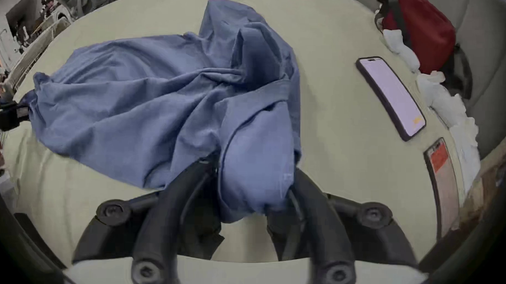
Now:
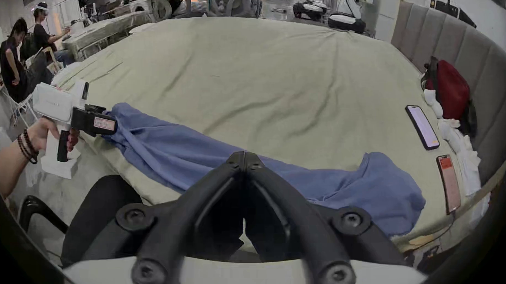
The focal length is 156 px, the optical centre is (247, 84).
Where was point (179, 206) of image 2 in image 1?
on the gripper
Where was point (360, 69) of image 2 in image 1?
[272, 13]
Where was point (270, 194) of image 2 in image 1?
on the gripper
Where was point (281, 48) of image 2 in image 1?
[158, 13]
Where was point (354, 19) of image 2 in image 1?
out of view
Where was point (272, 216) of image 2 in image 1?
on the gripper
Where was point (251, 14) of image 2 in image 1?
out of view
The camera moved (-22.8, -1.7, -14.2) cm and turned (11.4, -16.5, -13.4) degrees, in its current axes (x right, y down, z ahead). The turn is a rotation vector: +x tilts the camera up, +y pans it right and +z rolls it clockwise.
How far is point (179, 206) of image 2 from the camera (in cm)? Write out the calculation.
Match in image 1: it moves with the camera, so can't triangulate
Depth by eye: about 5.1 cm
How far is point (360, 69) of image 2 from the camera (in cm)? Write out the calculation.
Match in image 1: (272, 13)
Lens distortion: too large to triangulate
Depth by eye: about 48.3 cm
